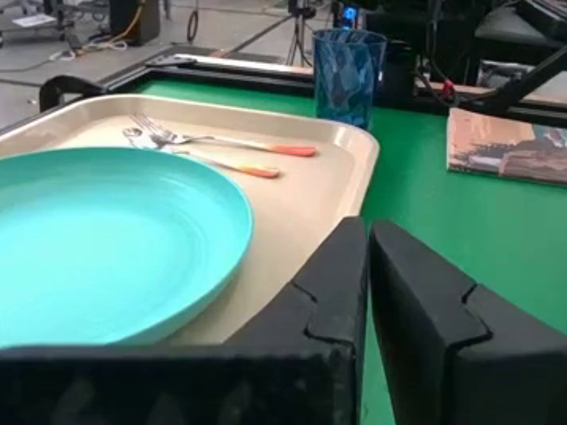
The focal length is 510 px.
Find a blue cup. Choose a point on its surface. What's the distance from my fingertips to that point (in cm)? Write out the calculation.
Where the fingertips would meet: pixel (370, 239), depth ~ 11.0 cm
Blue cup: pixel (350, 76), depth ~ 59.4 cm
Ahead = object depth - fingertip depth = 59.4 - 11.0 = 48.4 cm
Right of the fingertips ~ 2.2 cm
Down from the fingertips ~ -10.3 cm
Straight-line distance = sqrt(ahead**2 + right**2 + down**2) = sqrt(48.4**2 + 2.2**2 + (-10.3)**2) = 49.5 cm
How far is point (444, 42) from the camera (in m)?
1.078
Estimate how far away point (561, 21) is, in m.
0.960
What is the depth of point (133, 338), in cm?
26.5
